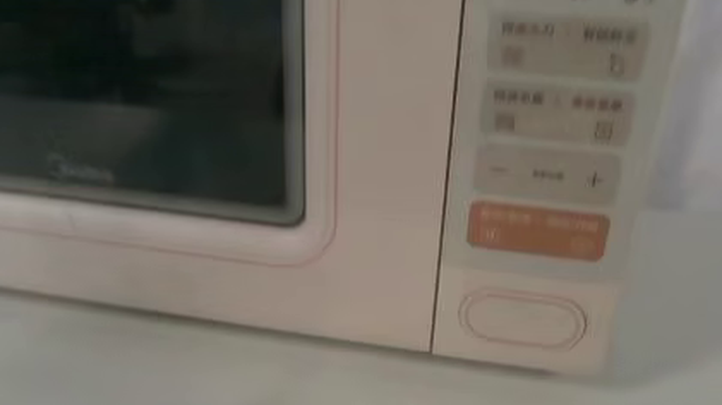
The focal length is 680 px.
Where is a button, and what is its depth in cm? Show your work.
Location: (520, 318)
Edge pixels: (460, 310), (586, 328)
Apparent size = √((586 − 460)² + (328 − 310)²) = 127 px
Real size ≈ 5.7 cm
Distance from the camera = focal length × real size / apparent size = 680 × 5.7 / 127 = 30.5 cm
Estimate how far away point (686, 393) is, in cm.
33.3
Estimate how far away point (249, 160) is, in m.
0.307
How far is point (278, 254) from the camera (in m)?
0.322
